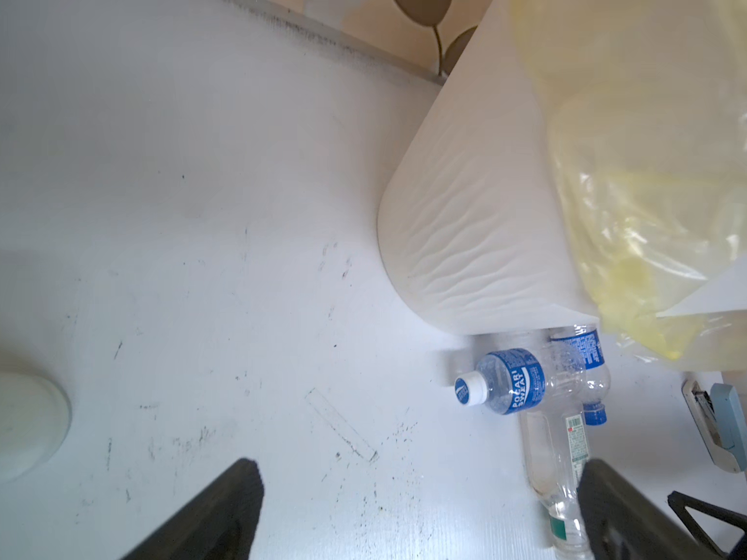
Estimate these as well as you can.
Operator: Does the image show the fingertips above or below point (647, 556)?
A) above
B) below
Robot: A) above
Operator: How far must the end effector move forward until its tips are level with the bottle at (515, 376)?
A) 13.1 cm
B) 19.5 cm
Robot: B) 19.5 cm
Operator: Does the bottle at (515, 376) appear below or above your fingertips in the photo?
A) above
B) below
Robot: A) above
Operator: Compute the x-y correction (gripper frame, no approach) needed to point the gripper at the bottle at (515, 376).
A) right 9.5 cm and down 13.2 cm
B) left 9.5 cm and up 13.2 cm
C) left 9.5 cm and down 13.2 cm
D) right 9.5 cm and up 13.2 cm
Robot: A) right 9.5 cm and down 13.2 cm
